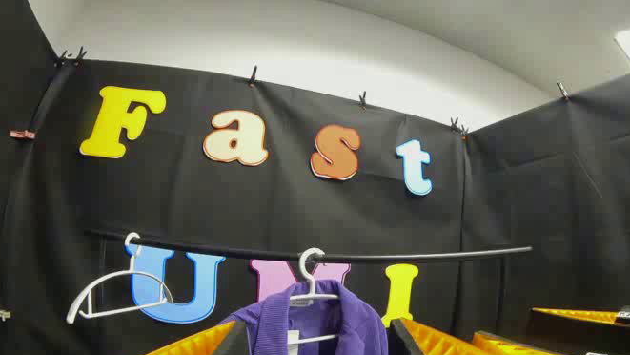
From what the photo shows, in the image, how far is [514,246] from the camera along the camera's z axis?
0.848 metres

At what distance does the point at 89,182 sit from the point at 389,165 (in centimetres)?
115.4

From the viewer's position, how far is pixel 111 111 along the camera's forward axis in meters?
0.955

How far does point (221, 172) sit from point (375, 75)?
1.447 m

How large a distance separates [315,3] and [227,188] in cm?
213.4

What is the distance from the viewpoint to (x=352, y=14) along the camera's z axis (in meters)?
2.244

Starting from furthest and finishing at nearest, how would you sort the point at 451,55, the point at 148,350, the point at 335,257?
the point at 451,55, the point at 148,350, the point at 335,257

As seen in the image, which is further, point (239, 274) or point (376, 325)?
point (239, 274)

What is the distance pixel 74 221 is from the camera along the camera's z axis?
30.95 inches

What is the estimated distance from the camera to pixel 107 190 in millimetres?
861

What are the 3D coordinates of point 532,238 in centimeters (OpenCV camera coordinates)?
(73.7, 23.1, 82.3)

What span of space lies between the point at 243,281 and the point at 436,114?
1.303 meters

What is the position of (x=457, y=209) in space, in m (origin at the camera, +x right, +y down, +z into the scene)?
(0.616, 0.156, 1.212)

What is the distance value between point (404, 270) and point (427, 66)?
1821 millimetres

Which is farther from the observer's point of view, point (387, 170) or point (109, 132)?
point (387, 170)

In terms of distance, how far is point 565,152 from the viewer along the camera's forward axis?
0.852 meters

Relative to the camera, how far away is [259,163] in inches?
41.93

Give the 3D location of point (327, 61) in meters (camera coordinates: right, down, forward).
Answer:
(0.083, -0.899, 1.942)

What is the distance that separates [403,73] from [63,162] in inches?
83.08

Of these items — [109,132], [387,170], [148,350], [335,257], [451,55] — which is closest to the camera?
[335,257]

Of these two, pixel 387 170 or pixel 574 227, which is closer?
pixel 574 227

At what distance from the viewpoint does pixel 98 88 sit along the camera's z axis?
3.195 ft

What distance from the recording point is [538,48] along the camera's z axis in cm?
199.6
